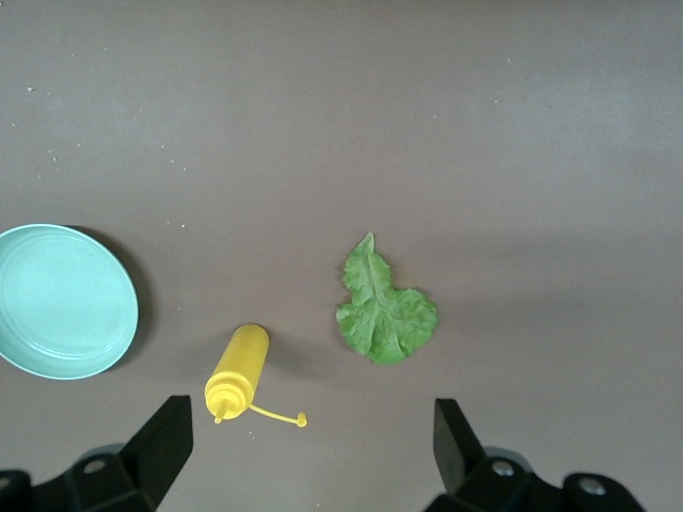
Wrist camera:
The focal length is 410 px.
Check whether the distance from the camera to the lettuce at <382, 314> is below 80 centimetres. (yes/no) -> Yes
What's the range from the camera to pixel <267, 218>? -> 50.4 centimetres
Check whether the distance from the camera to pixel <178, 25> exceeds 30 centimetres. (yes/no) -> Yes
What's the z-distance of pixel <381, 268> from the camera? -> 50.8 centimetres
